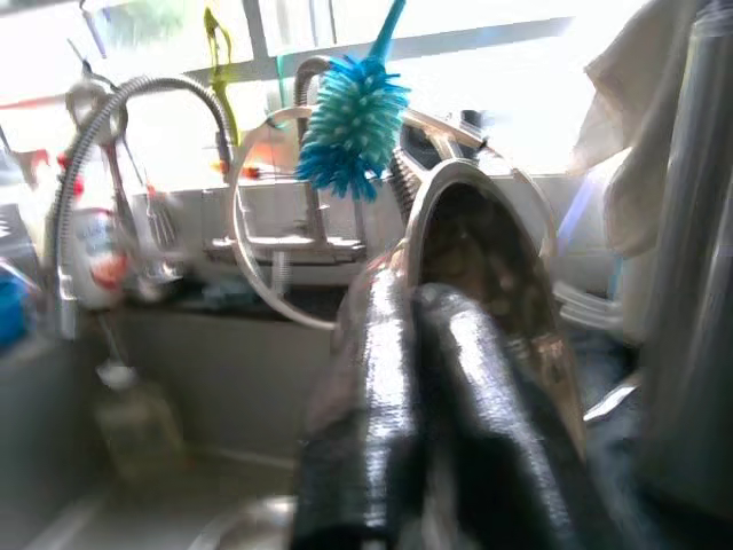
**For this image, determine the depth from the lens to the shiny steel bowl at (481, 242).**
I'd say 7.2 in.

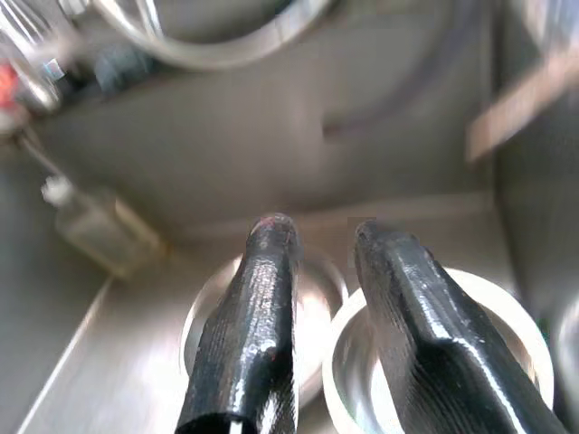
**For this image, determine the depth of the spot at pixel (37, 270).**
I'd say 17.5 in.

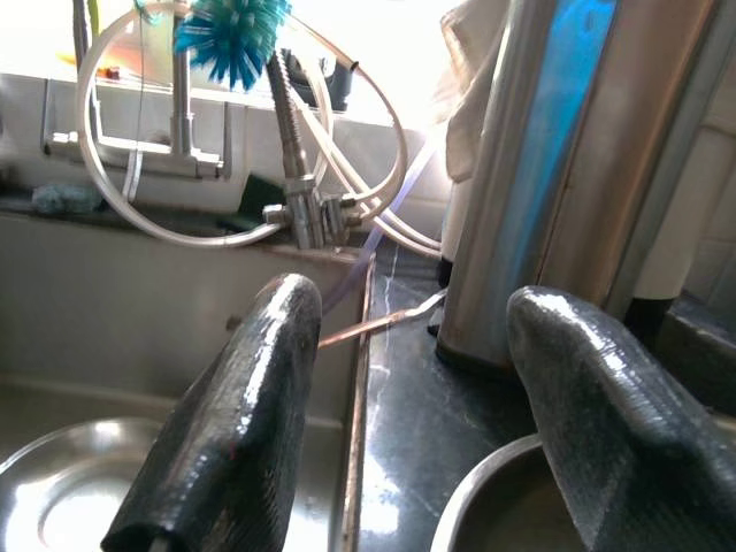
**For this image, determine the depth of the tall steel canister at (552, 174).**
I'd say 10.0 in.

